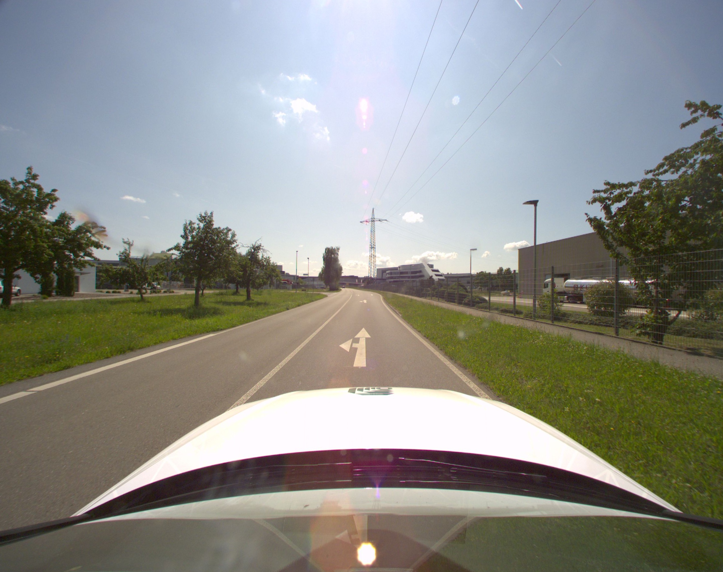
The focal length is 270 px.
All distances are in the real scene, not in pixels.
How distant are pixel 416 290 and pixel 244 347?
29.5m

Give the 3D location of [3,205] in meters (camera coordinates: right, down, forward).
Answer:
(-17.00, -3.65, 12.65)

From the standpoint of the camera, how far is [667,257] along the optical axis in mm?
6759

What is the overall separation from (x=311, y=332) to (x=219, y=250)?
33.1 ft

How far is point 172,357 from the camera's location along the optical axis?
20.1 ft

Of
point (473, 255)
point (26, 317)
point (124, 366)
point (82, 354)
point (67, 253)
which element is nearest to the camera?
point (124, 366)

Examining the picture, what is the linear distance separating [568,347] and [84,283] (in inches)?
2239

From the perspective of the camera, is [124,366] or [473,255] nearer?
[124,366]

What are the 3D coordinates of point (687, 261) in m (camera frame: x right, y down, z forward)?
(7.06, -0.49, 5.95)

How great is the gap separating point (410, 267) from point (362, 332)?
6053 cm

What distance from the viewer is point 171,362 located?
5.74 m

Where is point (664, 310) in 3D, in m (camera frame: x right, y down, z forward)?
(7.46, 0.65, 6.77)

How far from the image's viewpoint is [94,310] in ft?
42.5

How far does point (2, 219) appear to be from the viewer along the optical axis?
40.9ft

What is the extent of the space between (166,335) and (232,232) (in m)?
10.3

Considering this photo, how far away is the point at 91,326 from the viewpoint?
929cm

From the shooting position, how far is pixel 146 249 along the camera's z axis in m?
21.0

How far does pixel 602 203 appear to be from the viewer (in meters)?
7.96

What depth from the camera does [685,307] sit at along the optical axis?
653cm

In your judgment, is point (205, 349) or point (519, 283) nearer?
point (205, 349)

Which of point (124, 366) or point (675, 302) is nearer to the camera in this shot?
point (124, 366)

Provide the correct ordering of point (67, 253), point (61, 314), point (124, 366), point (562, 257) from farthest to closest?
point (562, 257) → point (67, 253) → point (61, 314) → point (124, 366)

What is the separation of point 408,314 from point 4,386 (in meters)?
11.7
